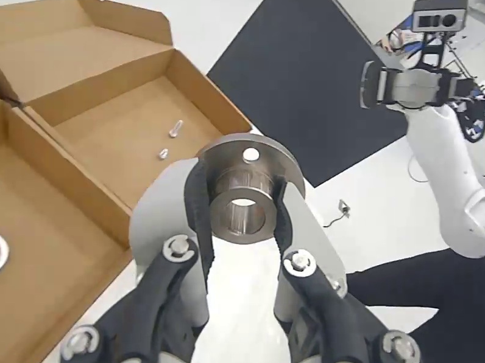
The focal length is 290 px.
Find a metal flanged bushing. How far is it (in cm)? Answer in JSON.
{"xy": [245, 166], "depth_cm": 13.1}
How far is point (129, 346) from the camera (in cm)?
6.5
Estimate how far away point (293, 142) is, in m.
1.327
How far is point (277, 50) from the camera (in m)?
1.118
